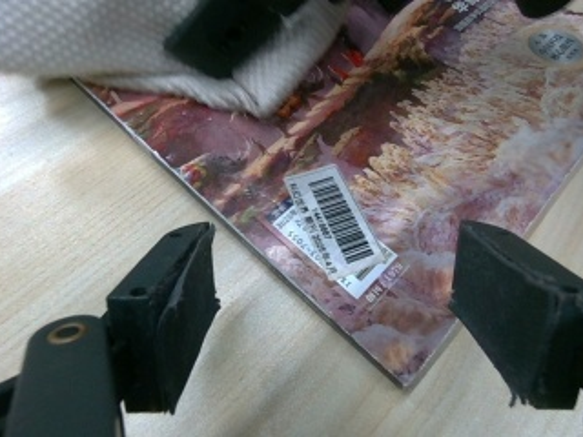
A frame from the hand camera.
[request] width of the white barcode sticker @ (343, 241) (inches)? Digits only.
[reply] 0.7
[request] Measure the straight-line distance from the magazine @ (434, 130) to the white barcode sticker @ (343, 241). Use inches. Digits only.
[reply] 2.3
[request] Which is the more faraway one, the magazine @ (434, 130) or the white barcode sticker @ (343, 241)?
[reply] magazine
